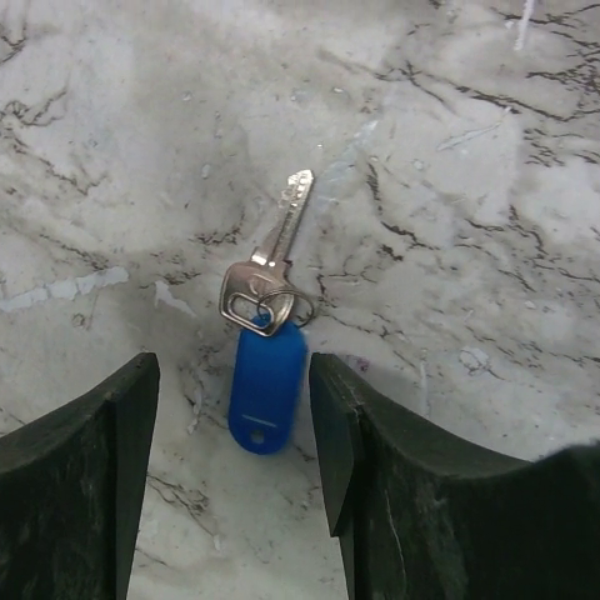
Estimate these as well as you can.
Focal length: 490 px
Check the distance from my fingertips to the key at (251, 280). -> approx. 0.027 metres
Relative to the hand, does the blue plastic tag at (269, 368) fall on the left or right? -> right
